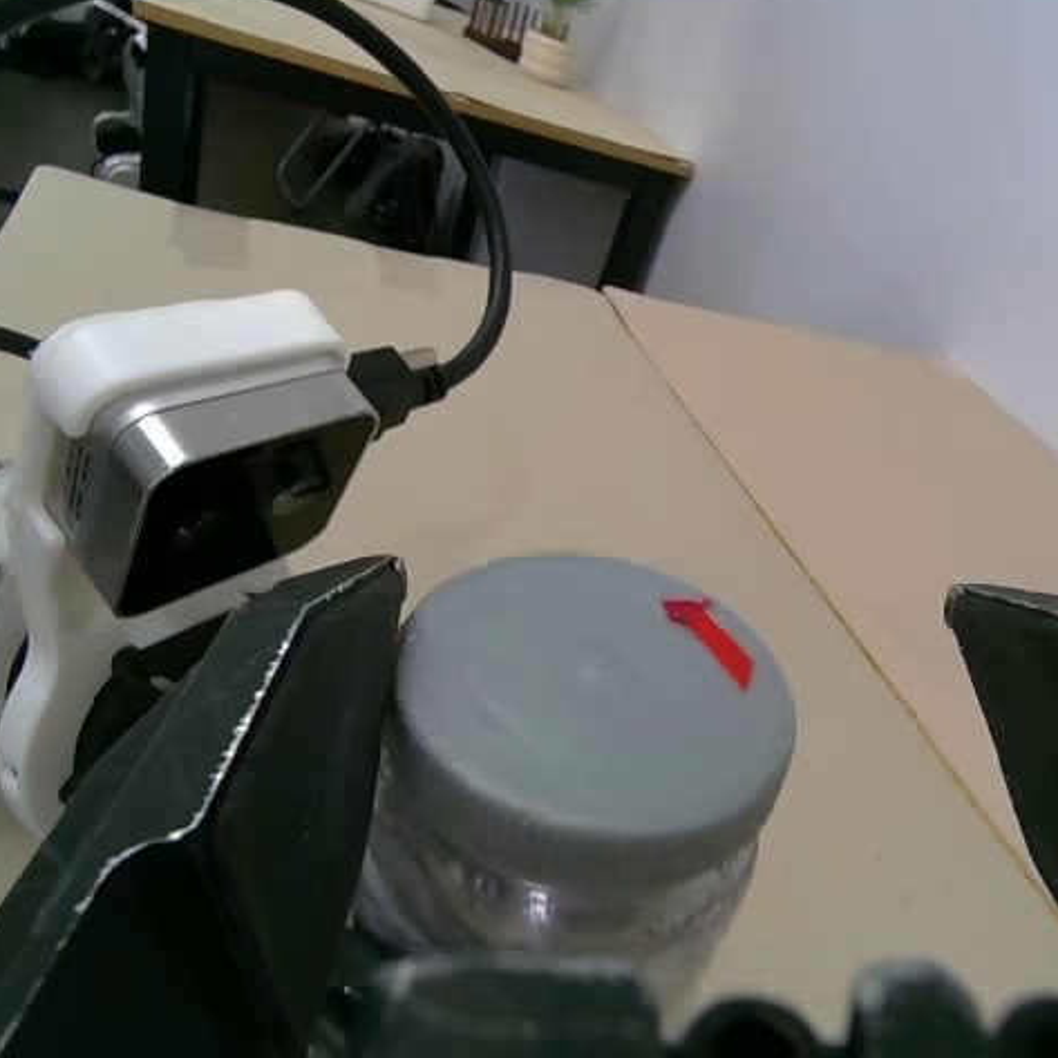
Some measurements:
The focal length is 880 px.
The grey lid has a depth from the camera of nine centimetres.
For the grey lid, the width is four centimetres.
